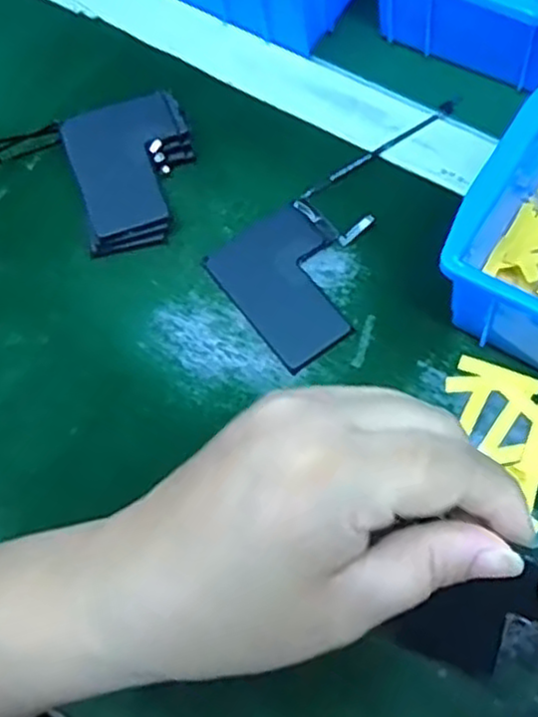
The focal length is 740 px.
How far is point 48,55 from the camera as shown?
17.80 inches

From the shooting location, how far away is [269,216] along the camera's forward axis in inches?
15.17

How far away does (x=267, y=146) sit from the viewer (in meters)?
0.409

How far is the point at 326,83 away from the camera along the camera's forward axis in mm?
426

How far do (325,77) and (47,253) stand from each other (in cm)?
18.1

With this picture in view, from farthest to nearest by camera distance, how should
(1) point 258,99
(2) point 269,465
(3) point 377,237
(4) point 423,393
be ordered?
(1) point 258,99 → (3) point 377,237 → (4) point 423,393 → (2) point 269,465

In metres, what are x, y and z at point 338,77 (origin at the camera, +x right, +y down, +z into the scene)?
(0.043, -0.160, 0.427)

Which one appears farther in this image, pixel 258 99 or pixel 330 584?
pixel 258 99

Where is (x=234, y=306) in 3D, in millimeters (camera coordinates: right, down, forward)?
(-13, -25, 369)

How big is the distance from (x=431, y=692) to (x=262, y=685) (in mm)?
68

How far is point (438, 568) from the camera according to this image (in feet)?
0.636

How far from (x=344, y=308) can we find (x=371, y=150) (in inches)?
3.72

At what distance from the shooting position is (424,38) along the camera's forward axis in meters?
0.408

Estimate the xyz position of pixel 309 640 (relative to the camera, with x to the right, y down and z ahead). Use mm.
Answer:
(11, 72, 186)

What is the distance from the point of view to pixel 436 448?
18.4 cm

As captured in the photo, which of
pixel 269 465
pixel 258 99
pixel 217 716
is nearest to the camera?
pixel 269 465

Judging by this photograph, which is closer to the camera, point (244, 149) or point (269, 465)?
point (269, 465)

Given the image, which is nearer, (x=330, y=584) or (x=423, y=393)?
(x=330, y=584)

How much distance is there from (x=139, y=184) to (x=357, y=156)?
4.37 inches

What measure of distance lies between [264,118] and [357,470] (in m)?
0.291

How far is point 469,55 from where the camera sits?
1.324ft

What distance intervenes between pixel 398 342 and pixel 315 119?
0.463 ft

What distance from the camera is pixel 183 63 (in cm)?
44.1
